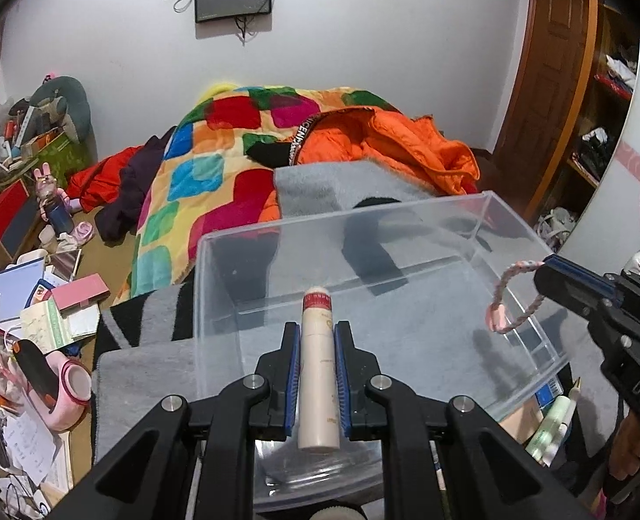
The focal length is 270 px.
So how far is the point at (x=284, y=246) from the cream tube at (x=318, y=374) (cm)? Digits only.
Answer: 11.0
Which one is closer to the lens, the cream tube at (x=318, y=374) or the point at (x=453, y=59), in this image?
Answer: cream tube at (x=318, y=374)
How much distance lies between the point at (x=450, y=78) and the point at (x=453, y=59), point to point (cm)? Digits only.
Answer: 16.1
